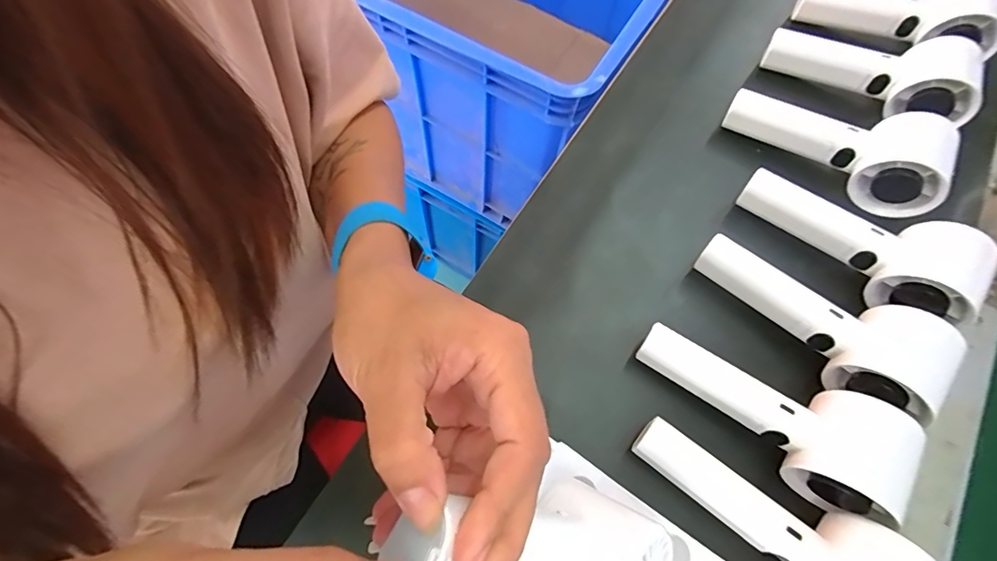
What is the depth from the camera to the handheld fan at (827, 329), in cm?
31.0
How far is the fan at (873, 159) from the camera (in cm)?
36.8
